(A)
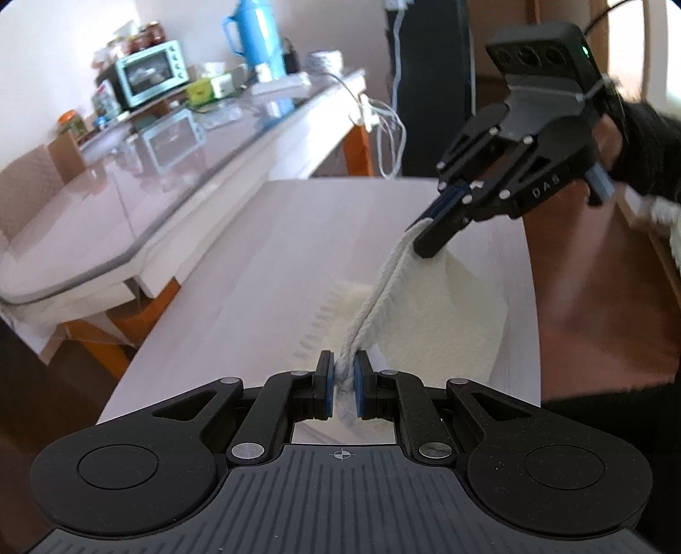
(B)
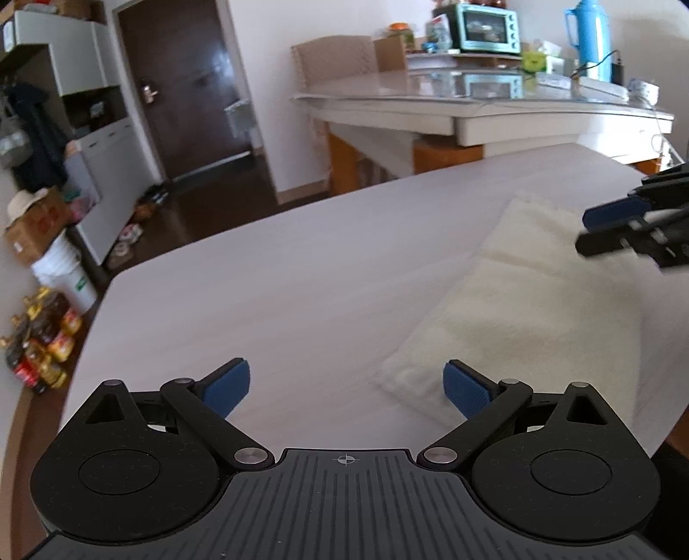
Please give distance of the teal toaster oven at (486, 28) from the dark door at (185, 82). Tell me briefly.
About 271 cm.
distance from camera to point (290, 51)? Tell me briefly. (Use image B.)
The camera is 139 cm from point (290, 51).
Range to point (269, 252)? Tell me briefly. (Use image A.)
Maybe 38 cm.
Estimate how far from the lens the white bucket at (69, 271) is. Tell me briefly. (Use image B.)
The white bucket at (69, 271) sits about 131 cm away.
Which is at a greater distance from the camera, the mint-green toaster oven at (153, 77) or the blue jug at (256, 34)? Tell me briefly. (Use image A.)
It's the mint-green toaster oven.
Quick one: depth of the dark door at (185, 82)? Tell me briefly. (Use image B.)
Depth: 244 cm.
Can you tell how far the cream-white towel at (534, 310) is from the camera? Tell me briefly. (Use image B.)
The camera is 20 cm from the cream-white towel at (534, 310).
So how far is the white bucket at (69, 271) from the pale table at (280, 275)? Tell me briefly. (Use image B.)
About 181 cm apart.
